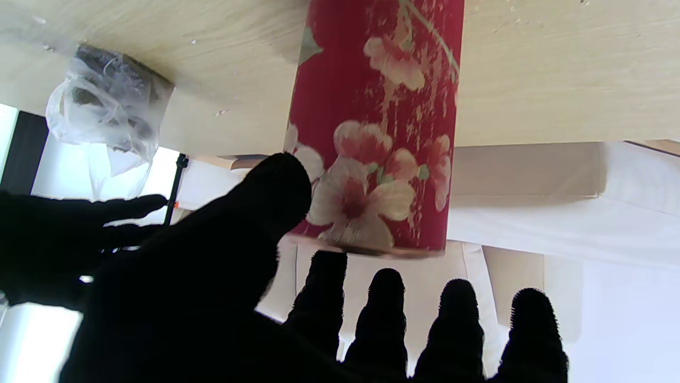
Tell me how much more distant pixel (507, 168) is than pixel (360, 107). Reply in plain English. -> Approximately 14.8 inches.
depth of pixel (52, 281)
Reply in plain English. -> 8.8 inches or so.
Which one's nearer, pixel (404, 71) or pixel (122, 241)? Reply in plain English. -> Pixel (404, 71) is nearer.
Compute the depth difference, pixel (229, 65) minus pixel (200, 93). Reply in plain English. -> I'd say -3.5 inches.
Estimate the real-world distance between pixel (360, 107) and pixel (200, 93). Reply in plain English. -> About 14.6 inches.
